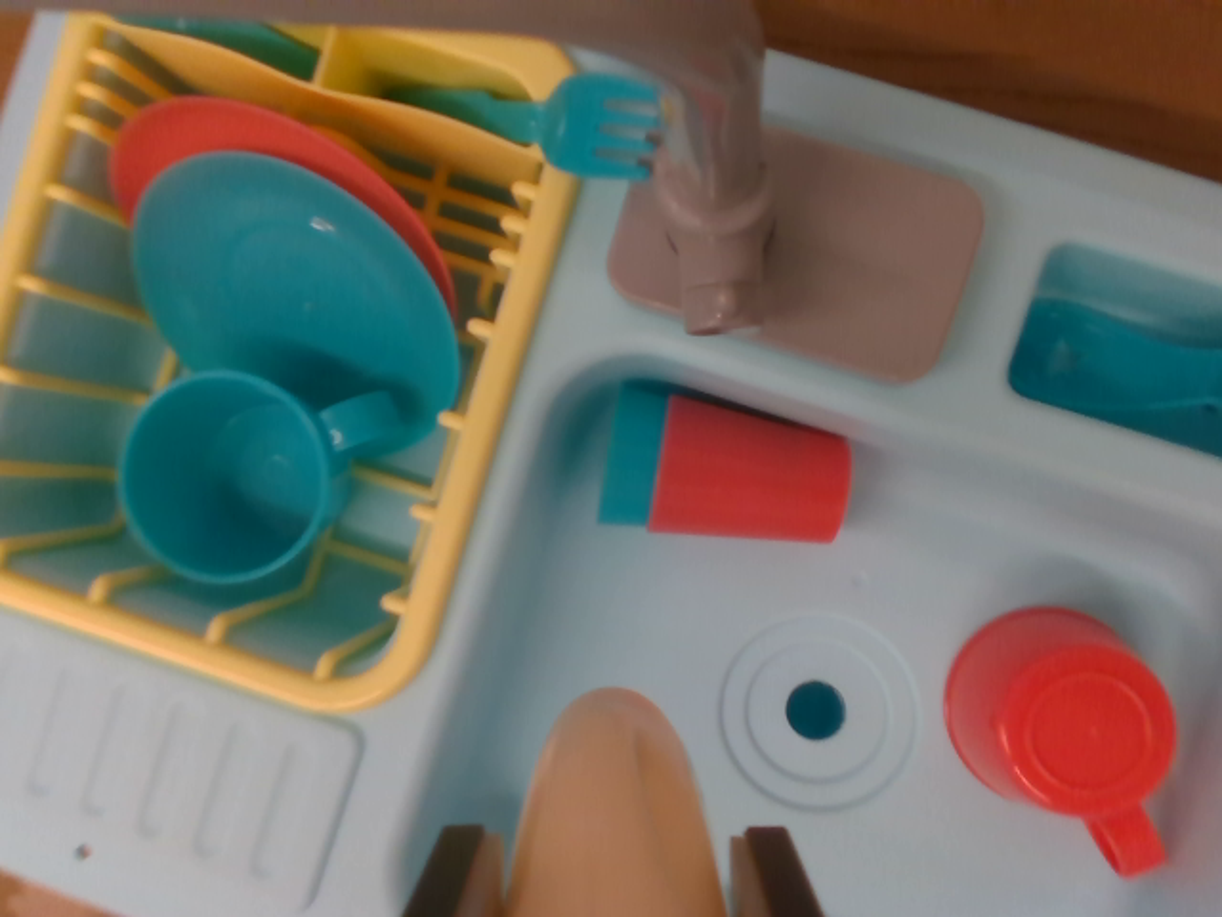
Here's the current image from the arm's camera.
Query: On a mirror-reversed display of this view, which side of the red cup at 1058,717 would the teal cup at 235,476 show up on, left or right?
Result: right
Query: If image x increased to the left instead, would the x of the teal cup at 235,476 minus the x of the red cup at 1058,717 be positive or negative?
Result: positive
